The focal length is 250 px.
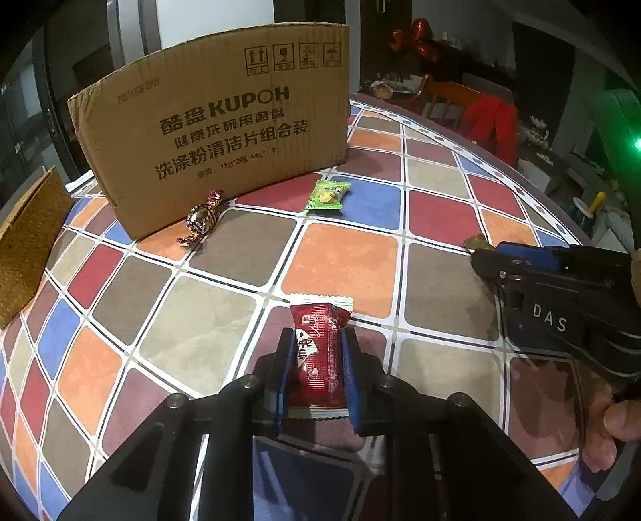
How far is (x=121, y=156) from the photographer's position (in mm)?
125

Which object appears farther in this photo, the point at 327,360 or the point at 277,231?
the point at 277,231

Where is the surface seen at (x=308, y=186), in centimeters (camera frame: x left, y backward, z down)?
(0.8, -22.0, -8.0)

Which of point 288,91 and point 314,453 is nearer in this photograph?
point 314,453

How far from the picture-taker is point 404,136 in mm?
309

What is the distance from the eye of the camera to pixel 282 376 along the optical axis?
0.078m

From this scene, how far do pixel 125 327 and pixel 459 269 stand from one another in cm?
24.1

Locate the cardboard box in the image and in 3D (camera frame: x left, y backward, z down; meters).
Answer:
(224, 120), at (0.071, -0.152, -0.116)

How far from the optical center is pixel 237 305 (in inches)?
5.65

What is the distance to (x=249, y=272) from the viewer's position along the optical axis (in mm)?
159

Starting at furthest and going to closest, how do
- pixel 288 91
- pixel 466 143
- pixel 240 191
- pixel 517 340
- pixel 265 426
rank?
pixel 466 143
pixel 240 191
pixel 288 91
pixel 517 340
pixel 265 426

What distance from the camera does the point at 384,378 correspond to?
76 millimetres

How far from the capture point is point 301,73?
14.9cm

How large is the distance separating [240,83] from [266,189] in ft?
0.344

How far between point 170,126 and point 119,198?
0.237ft

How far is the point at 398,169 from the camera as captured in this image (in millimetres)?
241

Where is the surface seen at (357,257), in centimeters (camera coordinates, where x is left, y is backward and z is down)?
(-2.7, -16.4, -1.0)

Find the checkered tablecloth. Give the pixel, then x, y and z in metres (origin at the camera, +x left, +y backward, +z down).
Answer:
(344,261), at (-0.018, -0.162, -0.008)

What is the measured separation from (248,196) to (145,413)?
0.195 meters
